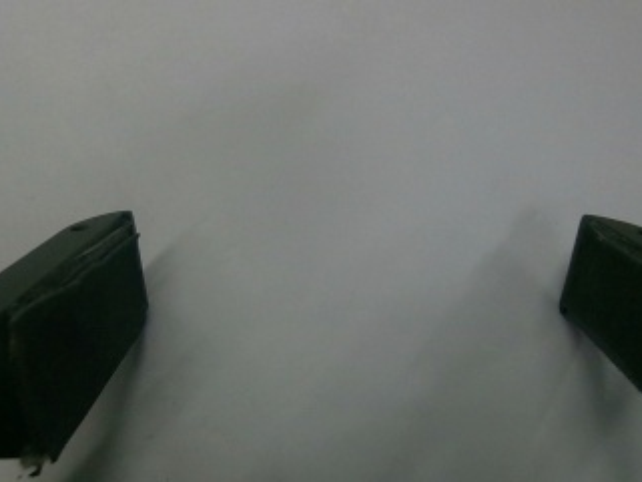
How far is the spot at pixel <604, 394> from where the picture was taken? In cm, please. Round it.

9cm from the camera.

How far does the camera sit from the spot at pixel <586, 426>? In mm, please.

91mm, roughly.

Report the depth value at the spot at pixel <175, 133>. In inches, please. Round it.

Maybe 5in.

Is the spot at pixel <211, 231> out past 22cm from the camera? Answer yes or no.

no

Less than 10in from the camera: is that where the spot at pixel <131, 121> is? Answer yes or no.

yes

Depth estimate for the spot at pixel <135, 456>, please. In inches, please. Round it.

3in from the camera.

